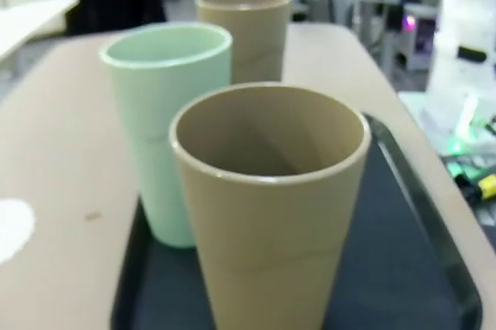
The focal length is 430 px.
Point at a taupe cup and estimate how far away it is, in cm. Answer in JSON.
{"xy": [271, 153], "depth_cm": 23.1}
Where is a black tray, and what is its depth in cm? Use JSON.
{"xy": [403, 286], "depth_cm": 31.3}
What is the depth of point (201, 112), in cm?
20.5
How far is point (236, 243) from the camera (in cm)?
17.8
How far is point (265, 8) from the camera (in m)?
0.34
